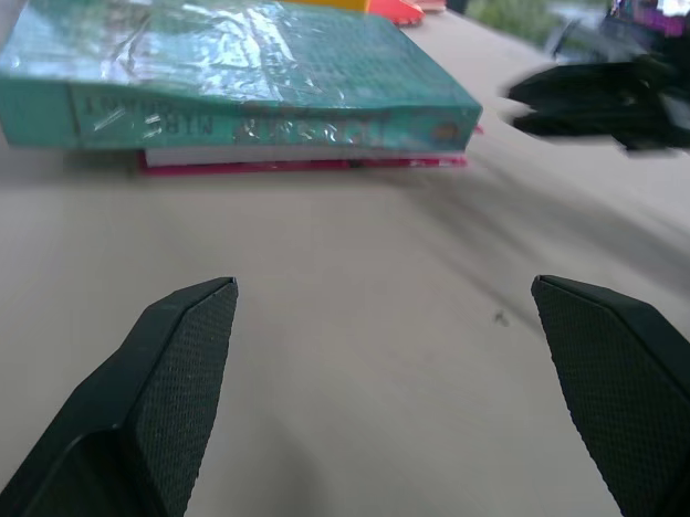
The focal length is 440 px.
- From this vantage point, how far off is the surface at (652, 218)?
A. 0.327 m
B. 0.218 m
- A.
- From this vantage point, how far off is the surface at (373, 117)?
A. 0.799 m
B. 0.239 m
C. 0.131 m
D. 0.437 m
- B.
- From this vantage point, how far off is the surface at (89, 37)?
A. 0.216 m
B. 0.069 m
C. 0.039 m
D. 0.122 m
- A.
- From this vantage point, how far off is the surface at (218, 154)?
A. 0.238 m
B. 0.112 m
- A.
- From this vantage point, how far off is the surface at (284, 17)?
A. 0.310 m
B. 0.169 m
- A.
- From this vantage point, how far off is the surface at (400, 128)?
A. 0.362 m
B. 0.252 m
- B.
